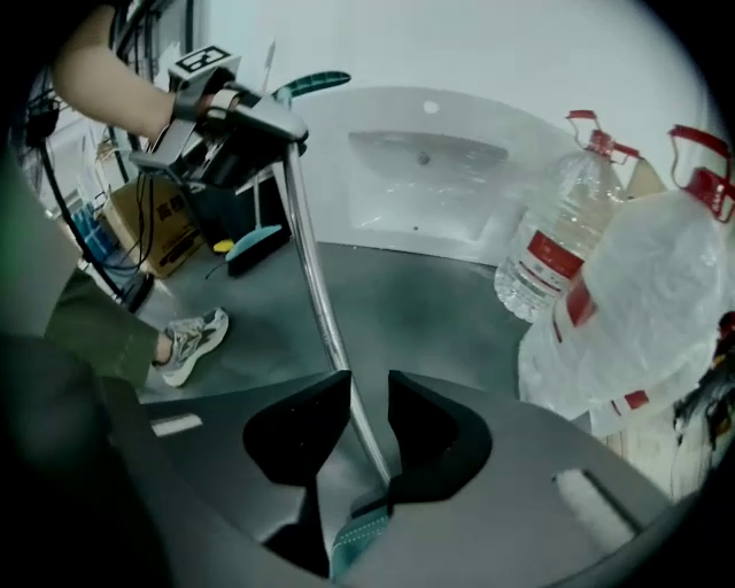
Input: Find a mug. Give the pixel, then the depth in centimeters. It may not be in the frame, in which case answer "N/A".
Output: N/A
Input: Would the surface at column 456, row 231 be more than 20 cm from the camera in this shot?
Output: Yes
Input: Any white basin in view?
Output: Yes
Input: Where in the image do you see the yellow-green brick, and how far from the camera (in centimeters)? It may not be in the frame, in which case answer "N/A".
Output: N/A
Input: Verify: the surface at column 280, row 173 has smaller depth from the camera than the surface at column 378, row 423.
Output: No
